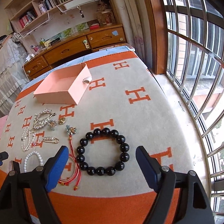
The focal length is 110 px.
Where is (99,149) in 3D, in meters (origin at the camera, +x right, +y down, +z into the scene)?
(-0.020, 0.064, 0.172)

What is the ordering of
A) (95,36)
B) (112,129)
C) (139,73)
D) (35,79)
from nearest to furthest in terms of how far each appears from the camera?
(112,129) < (139,73) < (35,79) < (95,36)

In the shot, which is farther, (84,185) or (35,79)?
(35,79)

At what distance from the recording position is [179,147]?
0.142 metres

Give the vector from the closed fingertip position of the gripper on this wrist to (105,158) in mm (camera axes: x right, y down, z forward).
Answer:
(1, 31, 34)

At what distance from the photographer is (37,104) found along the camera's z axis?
309 millimetres

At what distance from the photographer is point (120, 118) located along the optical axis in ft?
0.656

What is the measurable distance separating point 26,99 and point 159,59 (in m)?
0.899

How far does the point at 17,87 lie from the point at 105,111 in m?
1.383

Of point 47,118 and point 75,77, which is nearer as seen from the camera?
point 47,118

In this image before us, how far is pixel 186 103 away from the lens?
562 mm

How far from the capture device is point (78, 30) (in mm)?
1056

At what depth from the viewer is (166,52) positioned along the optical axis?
63.5cm

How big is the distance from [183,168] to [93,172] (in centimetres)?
14.4

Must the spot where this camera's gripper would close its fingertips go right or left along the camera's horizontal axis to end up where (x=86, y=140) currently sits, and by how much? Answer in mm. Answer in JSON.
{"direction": "left", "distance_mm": 33}

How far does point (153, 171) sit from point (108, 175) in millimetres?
99

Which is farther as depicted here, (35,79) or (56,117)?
(35,79)

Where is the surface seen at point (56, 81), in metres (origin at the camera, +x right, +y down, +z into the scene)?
(-0.212, -0.123, 0.352)

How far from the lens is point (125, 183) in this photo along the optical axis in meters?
0.128

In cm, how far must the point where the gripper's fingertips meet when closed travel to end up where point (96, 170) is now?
4.7

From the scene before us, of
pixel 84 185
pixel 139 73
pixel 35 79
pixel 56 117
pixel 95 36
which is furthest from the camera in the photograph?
pixel 95 36

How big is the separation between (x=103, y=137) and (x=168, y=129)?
11.8 cm

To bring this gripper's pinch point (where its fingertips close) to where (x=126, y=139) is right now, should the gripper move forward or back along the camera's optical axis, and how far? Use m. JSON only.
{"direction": "forward", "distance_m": 0.047}

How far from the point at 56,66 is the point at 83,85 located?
0.989 m

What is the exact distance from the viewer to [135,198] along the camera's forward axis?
11.1 centimetres

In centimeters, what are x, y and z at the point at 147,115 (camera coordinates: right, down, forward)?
(6.8, 0.6, 19.2)

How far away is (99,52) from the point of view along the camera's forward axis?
1.478 ft
